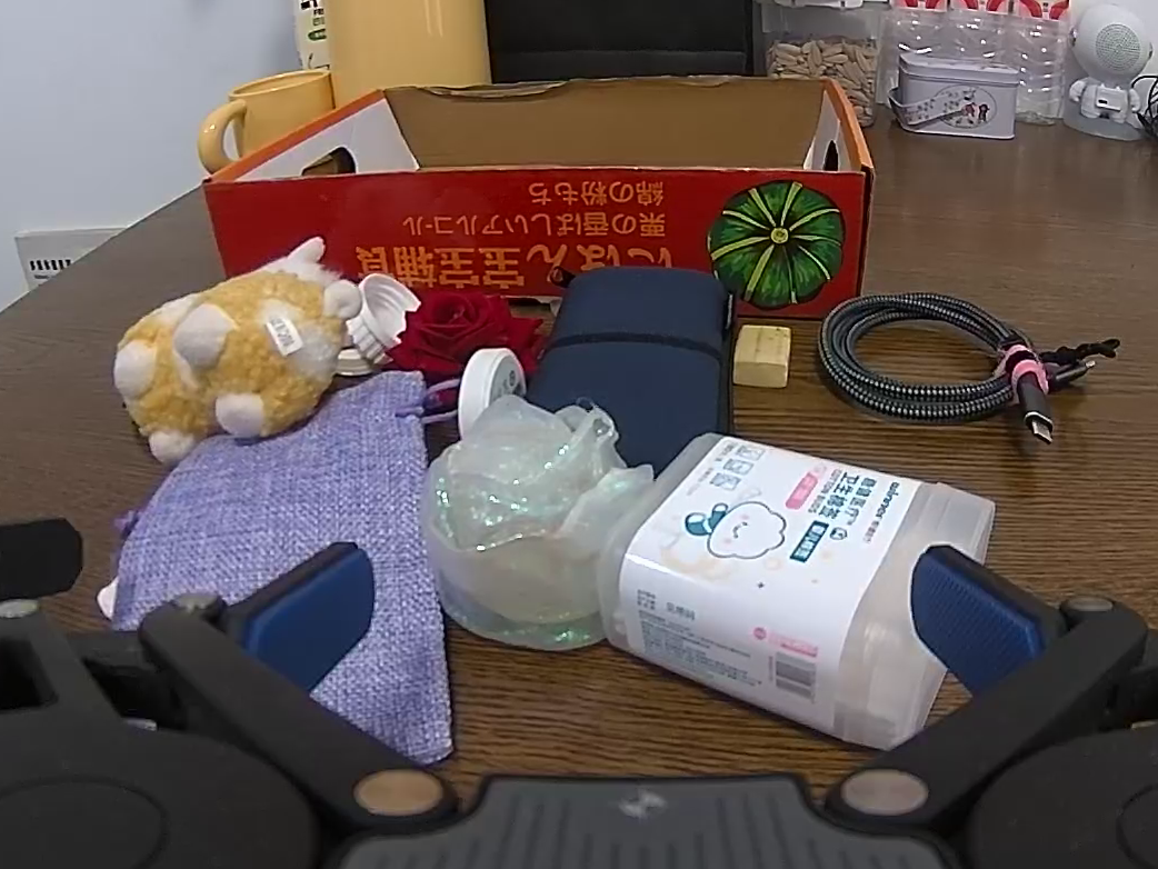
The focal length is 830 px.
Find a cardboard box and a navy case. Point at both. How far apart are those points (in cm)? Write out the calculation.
Cardboard box: pixel (498, 188), depth ≈ 35.8 cm
Navy case: pixel (640, 338), depth ≈ 30.0 cm
Gap across the image ≈ 9.3 cm
Depth gap = 35.8 - 30.0 = 5.8 cm
Distance = √(gap across the image² + depth gap²) = √(9.3² + 5.8²) = 11.0 cm
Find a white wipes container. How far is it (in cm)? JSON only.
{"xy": [757, 573], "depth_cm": 17.7}
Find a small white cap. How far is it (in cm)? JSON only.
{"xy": [498, 368], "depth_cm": 27.0}
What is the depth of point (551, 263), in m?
0.375
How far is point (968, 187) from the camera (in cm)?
55.5
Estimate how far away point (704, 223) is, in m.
0.355
